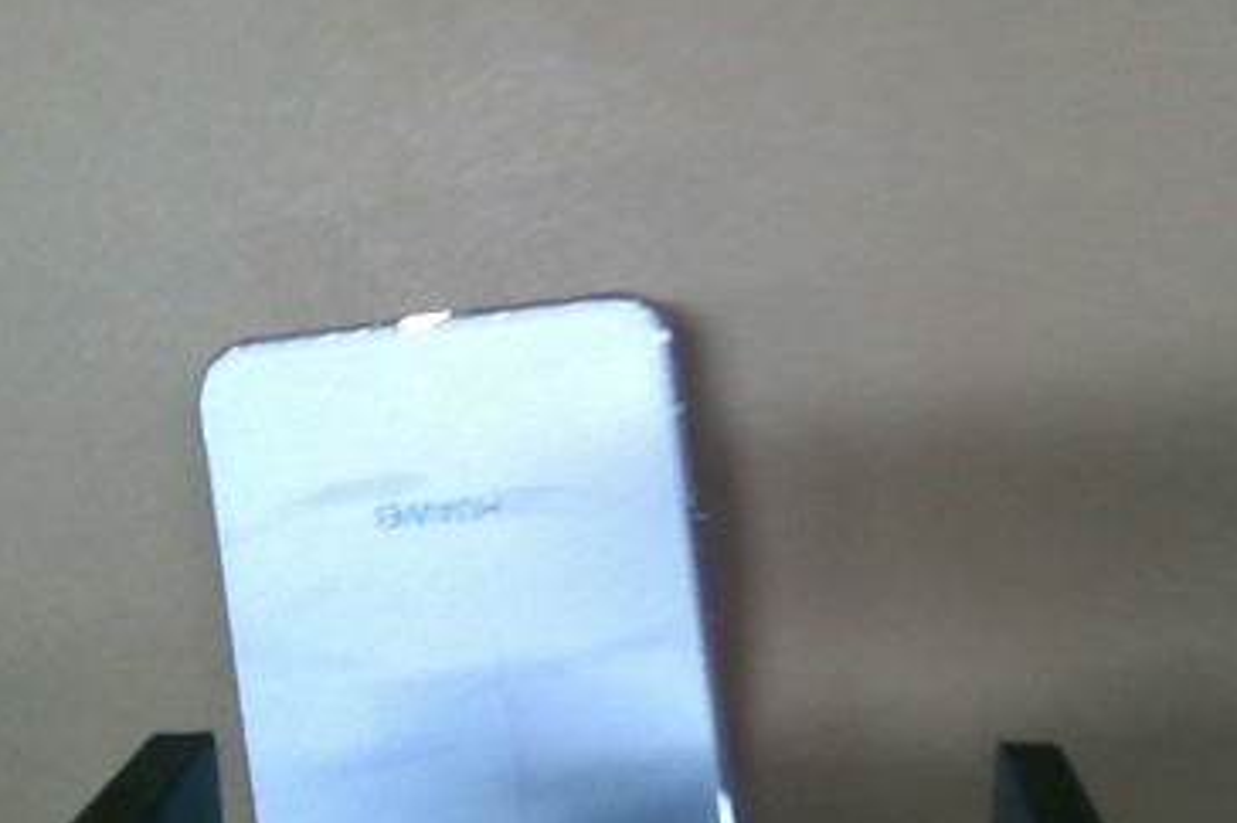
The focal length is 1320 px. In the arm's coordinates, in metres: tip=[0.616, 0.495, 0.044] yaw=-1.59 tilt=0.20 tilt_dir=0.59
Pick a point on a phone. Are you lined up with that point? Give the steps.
Phone: at (453, 494)
Where the gripper would land: (658, 709)
Gap right in the image ~ -0.031 m
Gap up in the image ~ 0.032 m
Image right, in the arm's axes = (cos(yaw), sin(yaw)) = (cos(-1.59), sin(-1.59)) = (-0.019, -1.000)
Image up, in the arm's axes = (-sin(yaw), cos(yaw)) = (1.000, -0.019)
Move = gap right * image right + gap up * image up = -0.031 * (-0.019, -1.000) + 0.032 * (1.000, -0.019) = (0.033, 0.030) m
Goal = tip + move = (0.616, 0.495) + (0.033, 0.030) = (0.649, 0.525) m
Distance to move = sqrt(0.033**2 + 0.030**2) = 0.045 m
Lined up (within 0.02 m)? 0.045 >= 0.02, so no
